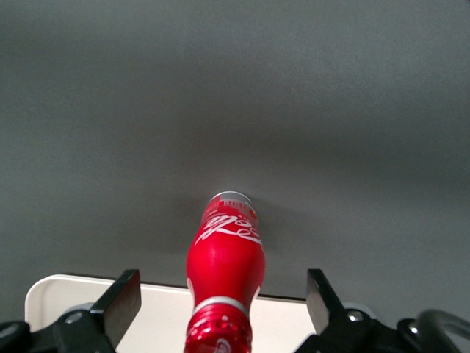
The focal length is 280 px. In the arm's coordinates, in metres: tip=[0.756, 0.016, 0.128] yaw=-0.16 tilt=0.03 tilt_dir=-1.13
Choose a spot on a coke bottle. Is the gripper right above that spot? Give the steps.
Coke bottle: at (225, 257)
Spot straight below the gripper: (220, 274)
Gap right in the picture ≈ 0.002 m
Gap up in the picture ≈ 0.011 m
Picture right, in the arm's axes = (cos(yaw), sin(yaw)) = (cos(-0.16), sin(-0.16)) = (0.987, -0.159)
Picture up, in the arm's axes = (-sin(yaw), cos(yaw)) = (0.159, 0.987)
Move = gap right · picture right + gap up · picture up = 0.002 · (0.987, -0.159) + 0.011 · (0.159, 0.987) = (0.004, 0.011) m
Target = tip + move = (0.756, 0.016) + (0.004, 0.011) = (0.760, 0.027) m
Length of the move = √(0.004² + 0.011²) = 0.012 m
Lined up (within 0.02 m)? 0.012 < 0.02, so yes
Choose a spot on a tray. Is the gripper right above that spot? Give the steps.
Tray: at (162, 312)
Spot straight below the gripper: (220, 274)
Gap right in the picture ≈ -0.071 m
Gap up in the picture ≈ -0.109 m
Picture right, in the arm's axes = (cos(yaw), sin(yaw)) = (cos(-0.16), sin(-0.16)) = (0.987, -0.159)
Picture up, in the arm's axes = (-sin(yaw), cos(yaw)) = (0.159, 0.987)
Move = gap right · picture right + gap up · picture up = -0.071 · (0.987, -0.159) + (-0.109) · (0.159, 0.987) = (-0.087, -0.096) m
Target = tip + move = (0.756, 0.016) + (-0.087, -0.096) = (0.669, -0.080) m
Length of the move = √((-0.087)² + (-0.096)²) = 0.130 m
Lined up (within 0.02 m)? 0.130 ≥ 0.02, so no
